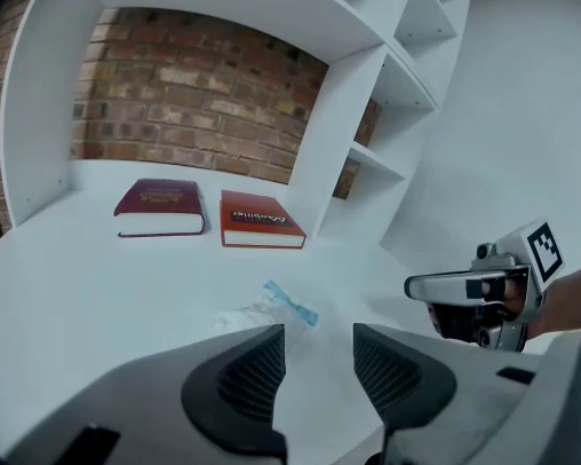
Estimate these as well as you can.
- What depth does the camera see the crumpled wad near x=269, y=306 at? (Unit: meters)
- 0.195 m.
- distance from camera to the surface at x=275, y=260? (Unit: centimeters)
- 32.6 cm.
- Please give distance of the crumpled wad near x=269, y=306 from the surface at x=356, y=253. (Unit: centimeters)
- 32.1 cm.
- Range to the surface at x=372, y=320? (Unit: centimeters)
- 23.4 cm.
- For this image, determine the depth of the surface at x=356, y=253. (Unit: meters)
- 0.441 m.
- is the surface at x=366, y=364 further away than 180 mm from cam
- No.
